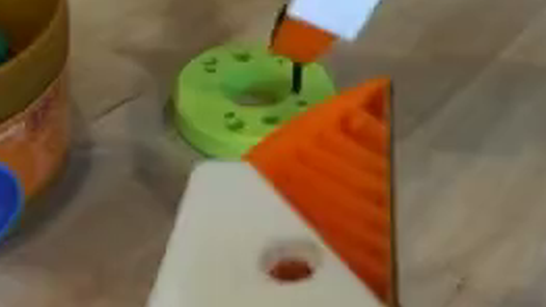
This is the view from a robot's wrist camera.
distance camera to the point at column 73, row 30: 49.4 cm
the point at column 229, row 98 to the point at column 73, row 69 straight line: 9.6 cm
farther of the point at column 501, row 295 and the point at column 73, row 69: The point at column 73, row 69
